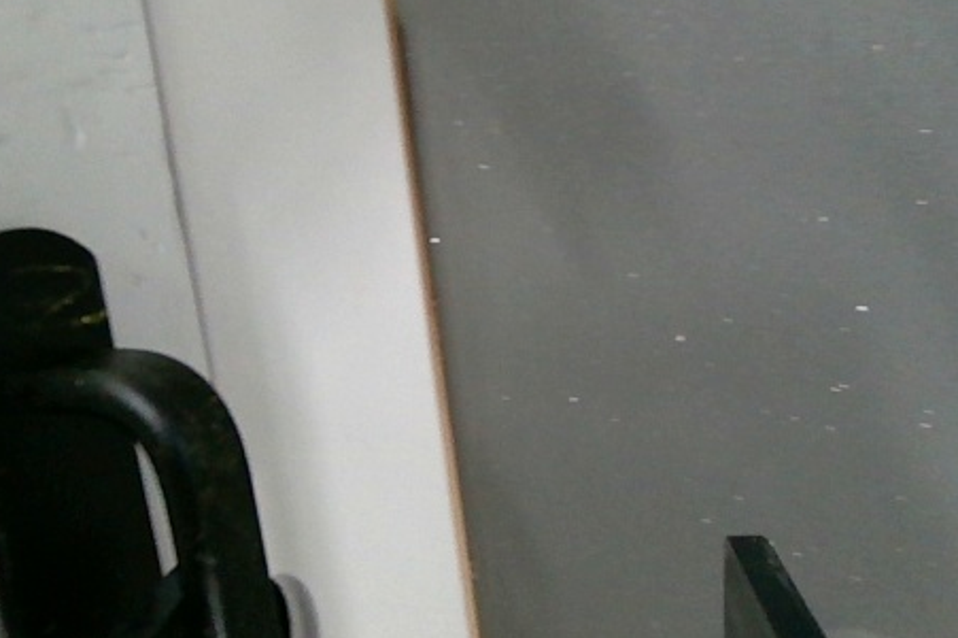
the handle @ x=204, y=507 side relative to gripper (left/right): Left.
